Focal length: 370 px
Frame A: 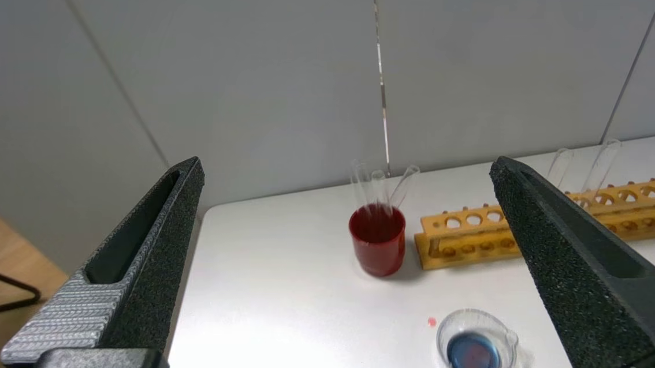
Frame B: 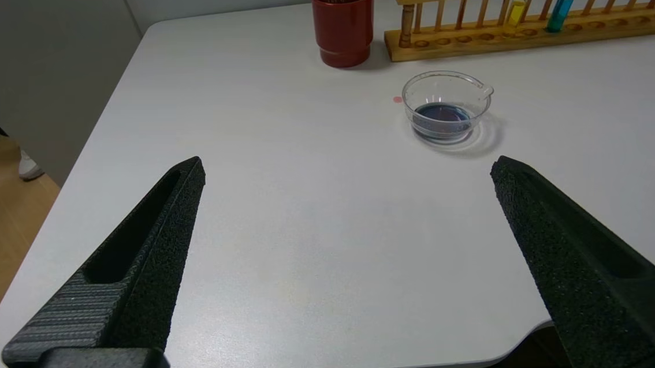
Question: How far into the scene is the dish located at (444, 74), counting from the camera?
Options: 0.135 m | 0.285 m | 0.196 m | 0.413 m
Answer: 0.413 m

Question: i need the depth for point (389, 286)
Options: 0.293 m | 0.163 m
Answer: 0.293 m

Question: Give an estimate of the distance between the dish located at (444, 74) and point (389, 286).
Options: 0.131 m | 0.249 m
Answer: 0.249 m

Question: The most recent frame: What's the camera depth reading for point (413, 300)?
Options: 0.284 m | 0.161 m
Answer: 0.284 m

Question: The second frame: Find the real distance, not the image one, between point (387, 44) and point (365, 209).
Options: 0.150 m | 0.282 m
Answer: 0.282 m

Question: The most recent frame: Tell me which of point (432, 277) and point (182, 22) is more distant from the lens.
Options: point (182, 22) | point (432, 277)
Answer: point (182, 22)

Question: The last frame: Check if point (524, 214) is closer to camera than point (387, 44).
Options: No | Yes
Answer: Yes

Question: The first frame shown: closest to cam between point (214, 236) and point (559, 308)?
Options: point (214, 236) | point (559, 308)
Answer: point (559, 308)

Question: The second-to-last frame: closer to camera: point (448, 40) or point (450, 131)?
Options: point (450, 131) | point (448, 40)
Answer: point (448, 40)

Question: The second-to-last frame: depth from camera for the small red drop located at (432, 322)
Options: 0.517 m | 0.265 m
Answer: 0.517 m

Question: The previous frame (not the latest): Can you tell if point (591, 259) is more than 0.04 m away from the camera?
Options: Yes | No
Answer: Yes

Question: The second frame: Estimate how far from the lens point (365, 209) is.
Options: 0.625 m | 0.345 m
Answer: 0.345 m

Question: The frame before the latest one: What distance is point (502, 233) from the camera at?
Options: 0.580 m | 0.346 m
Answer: 0.580 m

